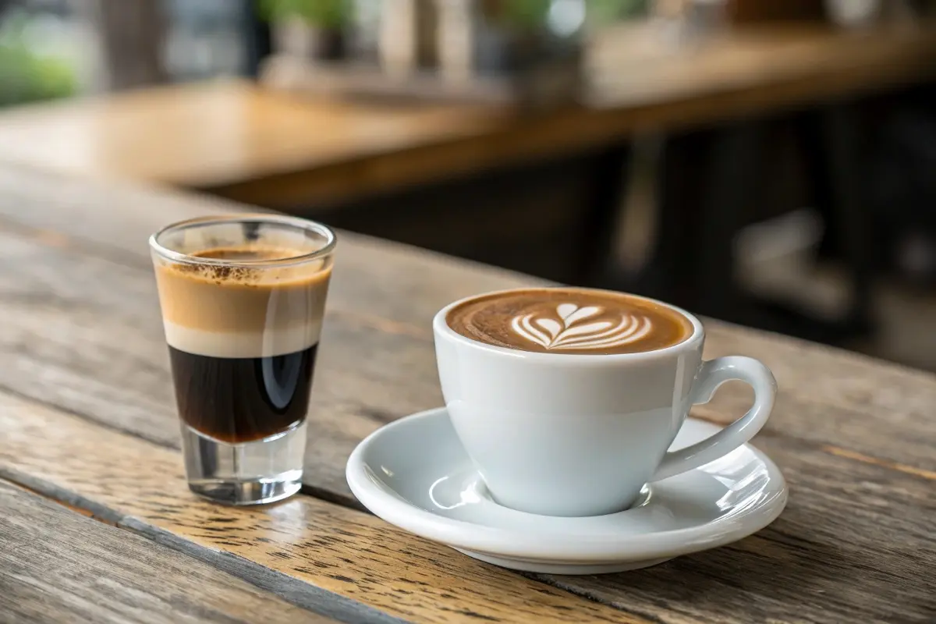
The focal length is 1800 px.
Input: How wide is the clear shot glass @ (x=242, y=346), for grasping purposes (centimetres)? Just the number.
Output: 5.0
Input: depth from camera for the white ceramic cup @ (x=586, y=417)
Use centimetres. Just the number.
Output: 56.3
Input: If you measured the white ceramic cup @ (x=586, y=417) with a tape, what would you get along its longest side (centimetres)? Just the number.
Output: 10.1
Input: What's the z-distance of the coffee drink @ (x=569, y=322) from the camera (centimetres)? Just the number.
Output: 59.9
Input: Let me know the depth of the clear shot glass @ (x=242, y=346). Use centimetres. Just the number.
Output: 60.2
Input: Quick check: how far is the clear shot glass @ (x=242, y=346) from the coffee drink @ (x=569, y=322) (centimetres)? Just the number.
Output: 11.0
